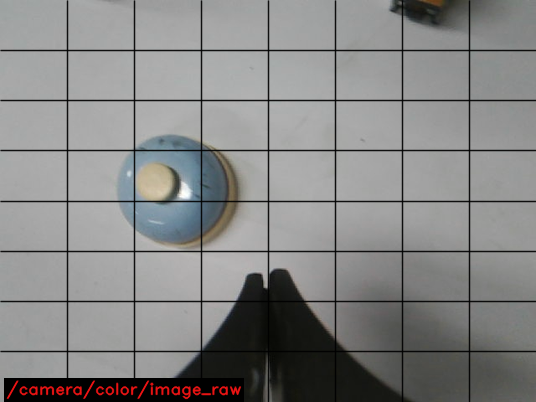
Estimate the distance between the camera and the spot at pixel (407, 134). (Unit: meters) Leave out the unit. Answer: 0.239
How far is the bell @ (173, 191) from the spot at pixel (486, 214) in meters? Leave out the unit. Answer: 0.170
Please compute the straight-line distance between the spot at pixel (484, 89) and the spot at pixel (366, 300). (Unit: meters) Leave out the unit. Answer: 0.138
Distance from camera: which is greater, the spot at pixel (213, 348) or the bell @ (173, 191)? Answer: bell @ (173, 191)
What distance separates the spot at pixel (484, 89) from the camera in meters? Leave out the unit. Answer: 0.238
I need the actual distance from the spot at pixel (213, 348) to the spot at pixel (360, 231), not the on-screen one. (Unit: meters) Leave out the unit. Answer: 0.170
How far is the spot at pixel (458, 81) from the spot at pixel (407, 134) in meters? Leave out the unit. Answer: 0.042
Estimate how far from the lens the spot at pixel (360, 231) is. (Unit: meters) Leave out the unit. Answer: 0.235
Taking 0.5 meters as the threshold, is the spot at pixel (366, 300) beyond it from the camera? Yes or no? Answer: No.
